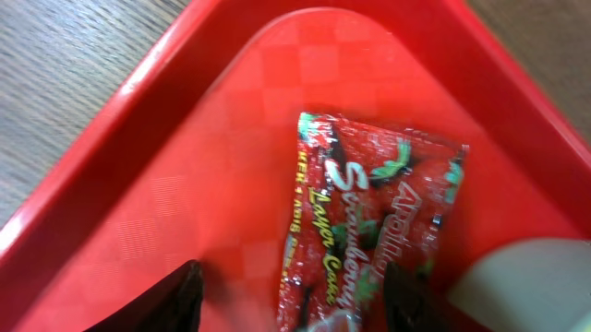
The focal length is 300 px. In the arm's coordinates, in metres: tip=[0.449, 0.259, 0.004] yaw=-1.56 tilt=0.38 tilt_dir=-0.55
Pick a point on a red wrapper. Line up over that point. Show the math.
Red wrapper: pixel (379, 175)
Where the gripper would land: (288, 265)
Error right in the picture ≈ 0.030 m
Error up in the picture ≈ 0.031 m
Picture right, in the arm's axes = (cos(yaw), sin(yaw)) = (cos(-1.56), sin(-1.56)) = (0.011, -1.000)
Picture up, in the arm's axes = (-sin(yaw), cos(yaw)) = (1.000, 0.011)
Move = error right × picture right + error up × picture up = 0.030 × (0.011, -1.000) + 0.031 × (1.000, 0.011) = (0.031, -0.030) m
Target = tip + move = (0.449, 0.259) + (0.031, -0.030) = (0.480, 0.229) m
Distance to move = √(0.031² + (-0.030)²) = 0.043 m
Lined up already (within 0.02 m)? 0.043 ≥ 0.02, so no
